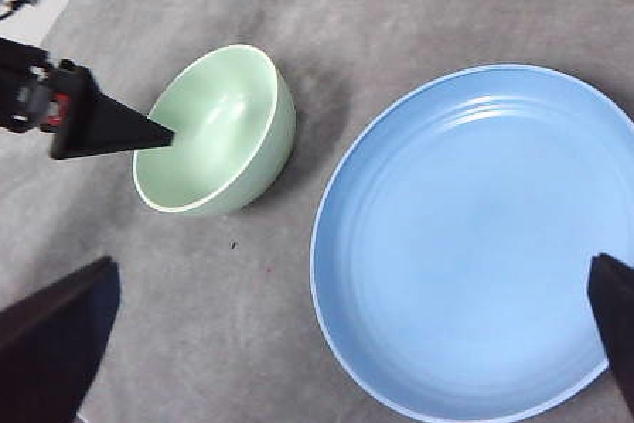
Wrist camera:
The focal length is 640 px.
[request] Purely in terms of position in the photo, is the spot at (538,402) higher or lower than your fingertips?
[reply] Lower.
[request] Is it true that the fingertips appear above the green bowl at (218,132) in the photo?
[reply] No.
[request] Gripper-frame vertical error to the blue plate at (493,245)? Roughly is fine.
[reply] 116 mm down.
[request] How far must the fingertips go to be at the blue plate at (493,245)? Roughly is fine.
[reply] Roughly 240 mm.
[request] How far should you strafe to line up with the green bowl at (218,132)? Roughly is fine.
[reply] 113 mm left.
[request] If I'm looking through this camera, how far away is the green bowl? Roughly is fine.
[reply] Roughly 532 mm.
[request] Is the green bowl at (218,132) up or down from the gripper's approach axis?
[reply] Down.
